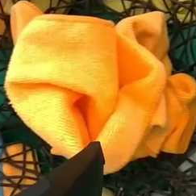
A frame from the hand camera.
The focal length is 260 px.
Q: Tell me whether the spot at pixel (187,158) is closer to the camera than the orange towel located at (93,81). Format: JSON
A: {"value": false}
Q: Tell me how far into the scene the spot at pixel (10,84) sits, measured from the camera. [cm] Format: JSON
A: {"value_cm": 20.9}
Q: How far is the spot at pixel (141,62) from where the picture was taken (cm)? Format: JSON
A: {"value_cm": 21.6}
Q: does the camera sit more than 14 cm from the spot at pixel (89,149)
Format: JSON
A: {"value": false}
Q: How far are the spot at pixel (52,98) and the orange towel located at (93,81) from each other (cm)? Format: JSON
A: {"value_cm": 3.3}
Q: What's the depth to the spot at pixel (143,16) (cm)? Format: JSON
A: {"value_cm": 24.9}
